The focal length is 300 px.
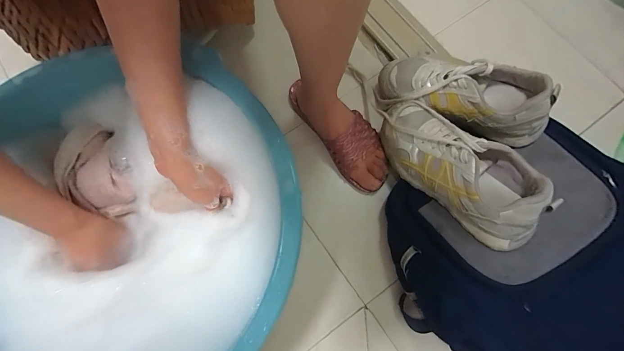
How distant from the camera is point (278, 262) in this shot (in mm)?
285

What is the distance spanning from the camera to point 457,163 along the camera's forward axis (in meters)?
0.378

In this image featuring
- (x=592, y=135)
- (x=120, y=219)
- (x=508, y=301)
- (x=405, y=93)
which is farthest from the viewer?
(x=592, y=135)

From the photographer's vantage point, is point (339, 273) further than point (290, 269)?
Yes

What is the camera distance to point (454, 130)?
0.404 metres

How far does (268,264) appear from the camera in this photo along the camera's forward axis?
290 mm

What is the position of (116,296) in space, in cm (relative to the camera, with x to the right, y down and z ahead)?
(-21.4, 13.3, 32.4)

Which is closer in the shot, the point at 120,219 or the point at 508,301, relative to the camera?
the point at 508,301

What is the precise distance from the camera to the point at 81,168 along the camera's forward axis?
1.197 ft

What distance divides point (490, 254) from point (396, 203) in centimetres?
13.5

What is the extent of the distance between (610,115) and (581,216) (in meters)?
0.259

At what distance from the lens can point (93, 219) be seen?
35.9 centimetres

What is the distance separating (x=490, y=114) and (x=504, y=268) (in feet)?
0.676

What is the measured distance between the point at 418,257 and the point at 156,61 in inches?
15.17

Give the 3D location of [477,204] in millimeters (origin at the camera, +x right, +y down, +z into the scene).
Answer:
(202, 36, 360)

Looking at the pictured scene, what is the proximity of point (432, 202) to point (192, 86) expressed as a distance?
355mm

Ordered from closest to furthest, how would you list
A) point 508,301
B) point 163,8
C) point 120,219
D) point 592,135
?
point 163,8 < point 508,301 < point 120,219 < point 592,135

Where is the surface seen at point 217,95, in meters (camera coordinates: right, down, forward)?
(-0.101, -0.086, 0.316)

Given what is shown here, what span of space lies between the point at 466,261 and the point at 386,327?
15.4 centimetres

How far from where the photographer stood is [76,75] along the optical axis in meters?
0.353

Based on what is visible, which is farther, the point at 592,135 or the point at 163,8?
the point at 592,135

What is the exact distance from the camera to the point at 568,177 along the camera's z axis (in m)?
0.417

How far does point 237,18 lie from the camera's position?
19.77 inches
